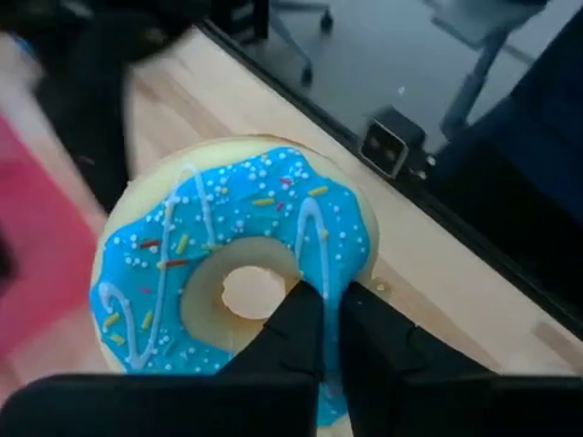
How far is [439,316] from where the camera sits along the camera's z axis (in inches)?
11.72

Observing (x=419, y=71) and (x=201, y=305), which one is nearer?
(x=201, y=305)

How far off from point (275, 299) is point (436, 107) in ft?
5.078

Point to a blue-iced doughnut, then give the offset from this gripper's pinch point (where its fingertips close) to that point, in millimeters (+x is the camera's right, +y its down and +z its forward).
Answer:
[227,266], offset (-27, -8, -8)

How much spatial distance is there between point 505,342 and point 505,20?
44.8 cm

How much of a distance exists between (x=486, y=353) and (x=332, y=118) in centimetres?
25.1

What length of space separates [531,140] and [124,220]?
0.620 meters

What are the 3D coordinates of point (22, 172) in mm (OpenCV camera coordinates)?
(-234, -40, 340)

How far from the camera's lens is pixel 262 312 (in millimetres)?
293

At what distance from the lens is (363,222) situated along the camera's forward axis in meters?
0.099

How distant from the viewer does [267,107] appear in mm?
402

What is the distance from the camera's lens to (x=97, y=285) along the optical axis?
95mm

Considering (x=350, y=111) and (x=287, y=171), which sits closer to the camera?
(x=287, y=171)

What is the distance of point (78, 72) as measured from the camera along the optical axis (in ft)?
0.446

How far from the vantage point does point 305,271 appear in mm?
96

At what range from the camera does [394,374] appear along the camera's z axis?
0.198ft

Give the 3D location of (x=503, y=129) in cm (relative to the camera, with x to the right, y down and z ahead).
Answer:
(33.4, -14.1, 61.8)

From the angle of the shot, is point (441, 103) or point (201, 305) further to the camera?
point (441, 103)
